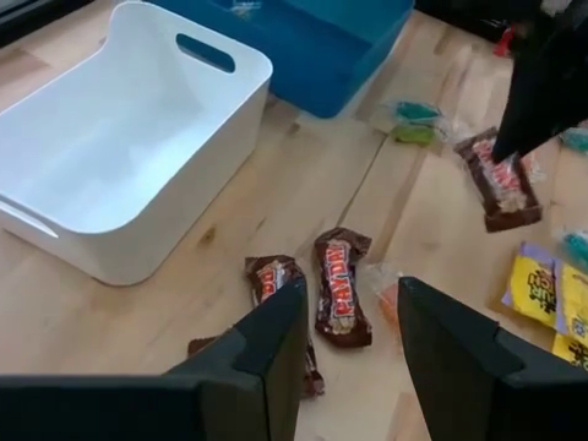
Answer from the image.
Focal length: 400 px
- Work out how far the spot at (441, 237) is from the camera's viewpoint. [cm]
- The spot at (441, 237) sits about 33.6 centimeters away.
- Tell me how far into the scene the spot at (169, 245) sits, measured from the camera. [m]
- Close to 0.283 meters.
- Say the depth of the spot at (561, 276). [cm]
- Looks like 31.3 centimeters.
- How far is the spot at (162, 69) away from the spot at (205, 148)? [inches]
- Roughly 5.9 inches.
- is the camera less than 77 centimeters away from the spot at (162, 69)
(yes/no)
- Yes
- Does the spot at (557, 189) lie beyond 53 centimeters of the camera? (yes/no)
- No
